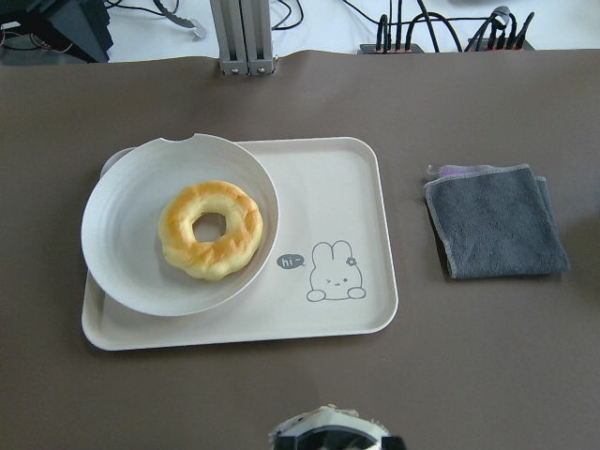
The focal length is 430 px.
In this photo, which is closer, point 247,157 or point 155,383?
point 155,383

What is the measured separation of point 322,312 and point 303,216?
0.348ft

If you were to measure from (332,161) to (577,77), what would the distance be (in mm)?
341

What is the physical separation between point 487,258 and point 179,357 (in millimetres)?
322

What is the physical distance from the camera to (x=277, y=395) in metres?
0.402

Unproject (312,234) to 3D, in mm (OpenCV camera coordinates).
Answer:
(12, 12, 462)

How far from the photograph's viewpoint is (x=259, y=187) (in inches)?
18.35

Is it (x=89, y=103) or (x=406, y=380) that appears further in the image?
(x=89, y=103)

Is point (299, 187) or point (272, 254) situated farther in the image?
point (299, 187)

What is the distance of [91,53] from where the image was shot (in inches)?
25.18

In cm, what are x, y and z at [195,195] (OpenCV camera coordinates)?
(-10.8, -2.9, 44.3)

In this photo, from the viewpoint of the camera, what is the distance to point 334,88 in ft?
1.766

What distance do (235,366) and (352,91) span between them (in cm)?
34.7

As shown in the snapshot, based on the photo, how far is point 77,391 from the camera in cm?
40.1

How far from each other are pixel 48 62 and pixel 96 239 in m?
0.411

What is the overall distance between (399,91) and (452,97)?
6.5cm

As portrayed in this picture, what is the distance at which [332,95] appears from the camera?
21.03 inches

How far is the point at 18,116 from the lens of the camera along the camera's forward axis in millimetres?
518

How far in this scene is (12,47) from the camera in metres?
0.664

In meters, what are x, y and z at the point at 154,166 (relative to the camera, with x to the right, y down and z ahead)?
(-0.162, -0.063, 0.479)

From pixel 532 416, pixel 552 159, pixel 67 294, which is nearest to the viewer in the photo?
pixel 532 416

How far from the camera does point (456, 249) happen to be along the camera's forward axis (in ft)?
1.463

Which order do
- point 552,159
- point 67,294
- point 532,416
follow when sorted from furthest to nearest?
point 552,159, point 67,294, point 532,416
